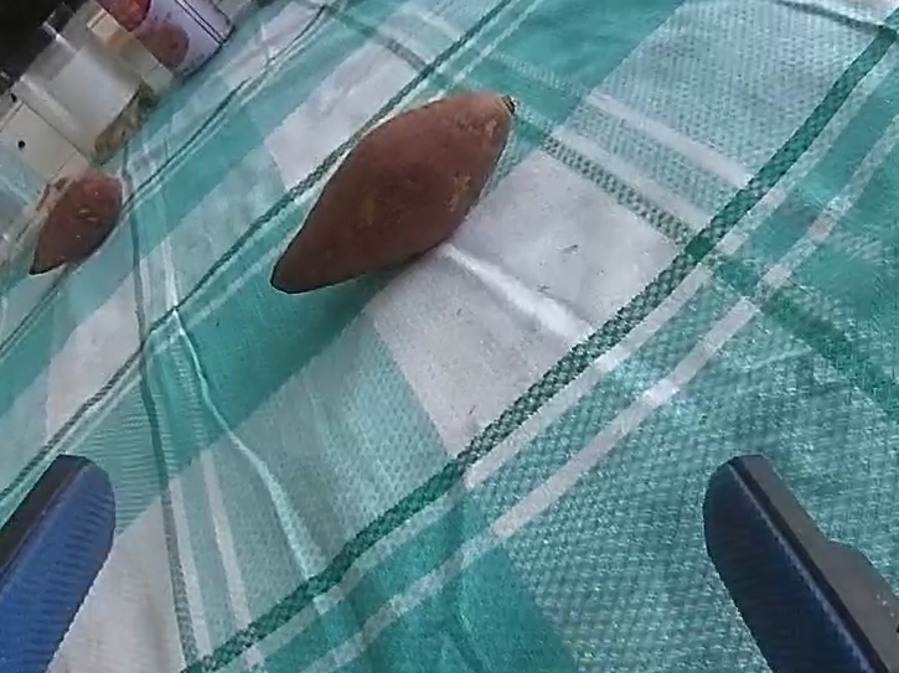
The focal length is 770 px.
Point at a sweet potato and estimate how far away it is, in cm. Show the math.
Location: (403, 189)
Endpoints: (329, 285), (479, 91)
Size in pixels = √((479 − 329)² + (285 − 91)²) = 245 px
Real size ≈ 7.7 cm
Distance = focal length × real size / size in pixels = 770 × 7.7 / 245 = 24.2 cm
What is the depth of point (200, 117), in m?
0.485
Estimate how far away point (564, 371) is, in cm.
17.9
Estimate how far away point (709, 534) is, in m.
0.106
